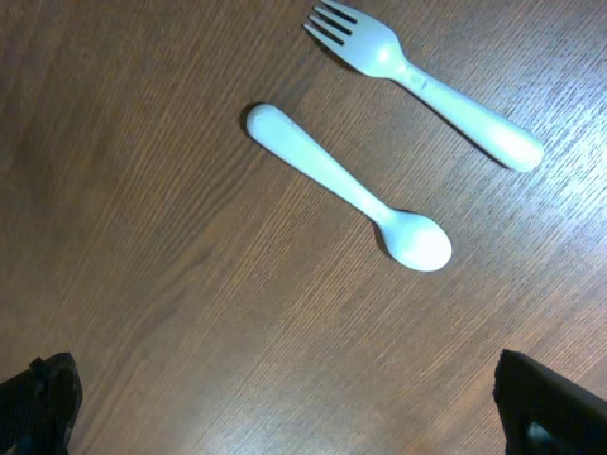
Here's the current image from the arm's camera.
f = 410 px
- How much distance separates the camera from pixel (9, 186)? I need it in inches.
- approximately 9.7 inches
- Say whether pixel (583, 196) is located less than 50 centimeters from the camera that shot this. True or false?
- true
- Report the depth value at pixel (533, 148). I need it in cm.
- approximately 24.7 centimeters
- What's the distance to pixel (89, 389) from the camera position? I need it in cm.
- approximately 30.4 centimeters
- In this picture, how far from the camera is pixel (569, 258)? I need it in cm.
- approximately 28.4 centimeters
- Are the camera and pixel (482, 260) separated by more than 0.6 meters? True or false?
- false
